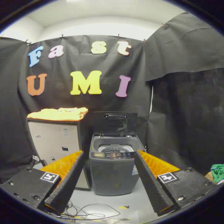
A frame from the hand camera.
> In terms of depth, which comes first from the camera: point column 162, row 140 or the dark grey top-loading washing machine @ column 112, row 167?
The dark grey top-loading washing machine @ column 112, row 167.
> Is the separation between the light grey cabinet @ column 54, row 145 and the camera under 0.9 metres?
Yes.
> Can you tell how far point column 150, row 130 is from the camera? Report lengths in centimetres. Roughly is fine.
~111 centimetres.
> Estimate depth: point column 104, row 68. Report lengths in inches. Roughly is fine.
~41 inches.
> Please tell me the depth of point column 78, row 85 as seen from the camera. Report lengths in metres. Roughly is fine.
~1.03 metres.
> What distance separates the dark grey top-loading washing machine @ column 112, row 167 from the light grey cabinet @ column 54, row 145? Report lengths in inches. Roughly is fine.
~15 inches.
